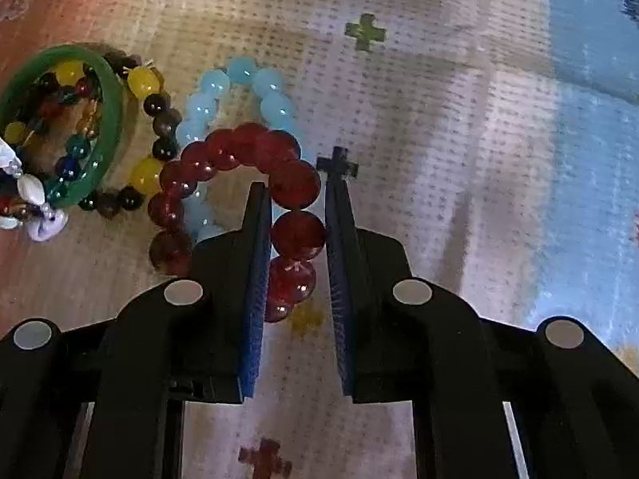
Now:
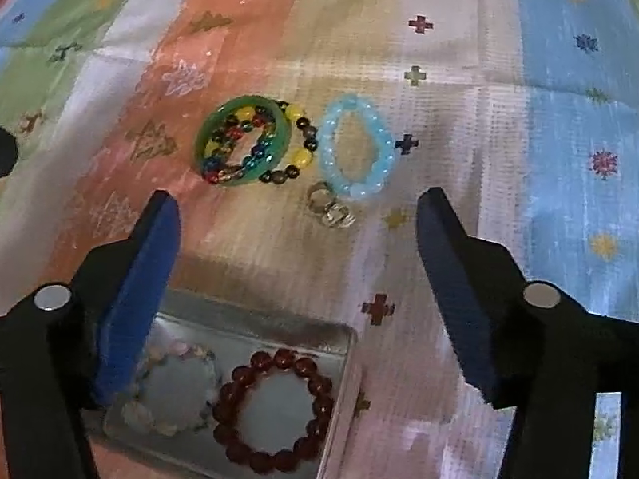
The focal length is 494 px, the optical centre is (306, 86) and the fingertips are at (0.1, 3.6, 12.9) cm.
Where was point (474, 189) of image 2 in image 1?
[450, 274]
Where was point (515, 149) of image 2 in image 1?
[526, 200]
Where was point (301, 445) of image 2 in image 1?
out of view
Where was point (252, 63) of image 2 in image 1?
out of view
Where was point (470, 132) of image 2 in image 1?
[453, 159]
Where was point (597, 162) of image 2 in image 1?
out of view
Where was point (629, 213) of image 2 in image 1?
out of view
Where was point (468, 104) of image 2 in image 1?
[456, 102]
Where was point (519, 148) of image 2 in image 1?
[533, 200]
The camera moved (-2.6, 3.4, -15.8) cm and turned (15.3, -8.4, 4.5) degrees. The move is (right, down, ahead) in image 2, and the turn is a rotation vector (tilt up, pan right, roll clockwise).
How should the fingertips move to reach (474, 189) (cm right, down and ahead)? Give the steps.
Match in image 1: (450, 274)
Lens distortion: noticeable, but triangulation still works here
With the camera's turn undone = (450, 274) rotated by (-15.3, 8.4, -4.5) degrees = (588, 447)
Parallax in y = 447 - 189 = 258 px
Pixels from centre = 447 - 86 = 361 px
Depth = (focal length * move down - pixels from centre * move ahead) / parallax = (494 * 3.4 - 361 * (-15.8)) / 258 = (1679.6 - (-5703.8)) / 258 = 7383.4 / 258 = 28.6 cm
Right of the camera: about 10.3 cm
Down from the camera: about 6.4 cm
Offset = (right, down, depth) - fingertips = (10.3, 6.4, 28.6) - (0.1, 3.6, 12.9) = (10.2, 2.8, 15.7) cm
Between the fingers? no
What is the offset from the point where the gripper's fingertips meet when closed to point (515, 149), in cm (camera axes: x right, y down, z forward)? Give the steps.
Match in image 1: (526, 200)
Lens distortion: noticeable, but triangulation still works here
With the camera's turn undone = (526, 200) rotated by (-15.3, 8.4, -4.5) degrees = (666, 345)
Parallax in y = 345 - 149 = 196 px
Pixels from centre = 345 - 86 = 259 px
Depth = (focal length * move down - pixels from centre * move ahead) / parallax = (494 * 3.4 - 259 * (-15.8)) / 196 = (1679.6 - (-4092.2)) / 196 = 5771.8 / 196 = 29.4 cm
Right of the camera: about 13.4 cm
Down from the camera: about 4.1 cm
Offset = (right, down, depth) - fingertips = (13.4, 4.1, 29.4) - (0.1, 3.6, 12.9) = (13.3, 0.5, 16.5) cm
Between the fingers? no
